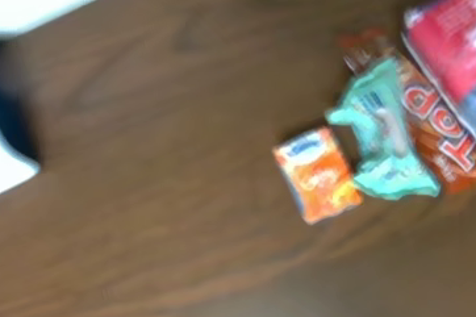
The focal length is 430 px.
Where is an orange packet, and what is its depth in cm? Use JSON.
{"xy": [309, 155], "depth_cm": 37.5}
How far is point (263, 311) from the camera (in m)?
0.40
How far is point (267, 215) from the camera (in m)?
0.41
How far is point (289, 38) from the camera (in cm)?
42.7
